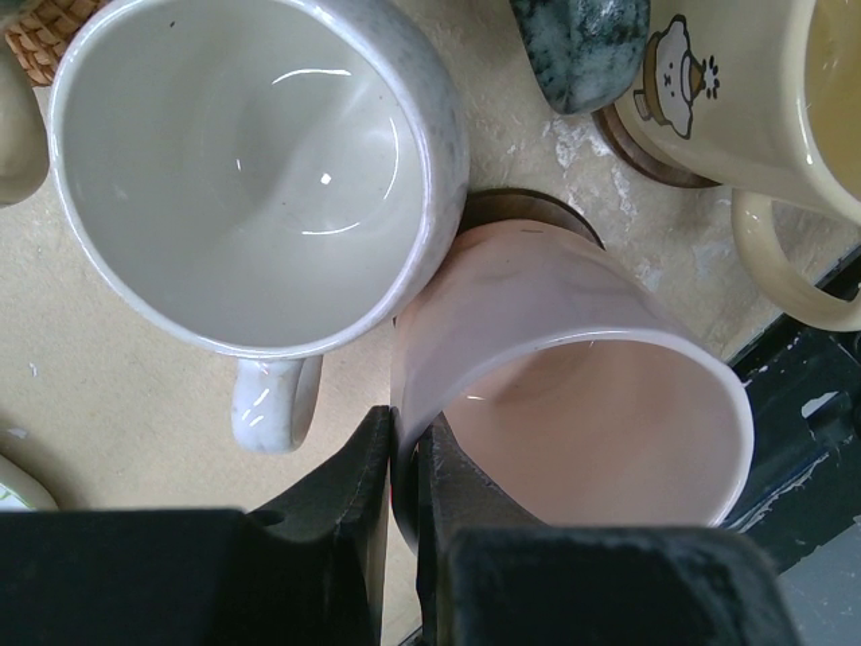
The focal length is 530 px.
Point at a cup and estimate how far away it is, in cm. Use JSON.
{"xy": [261, 155], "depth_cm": 17.6}
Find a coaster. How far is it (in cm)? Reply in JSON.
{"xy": [608, 121], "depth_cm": 18.4}
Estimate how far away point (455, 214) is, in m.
0.124
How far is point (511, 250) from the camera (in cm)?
14.6
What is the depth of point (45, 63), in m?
0.170
